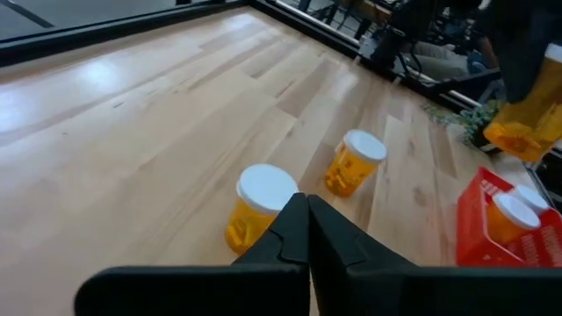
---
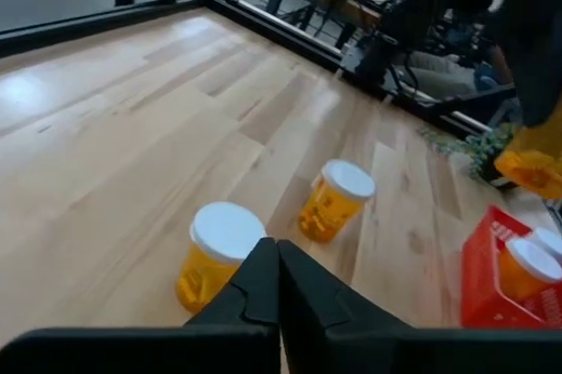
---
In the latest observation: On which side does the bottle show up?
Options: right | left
right
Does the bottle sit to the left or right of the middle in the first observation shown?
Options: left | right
right
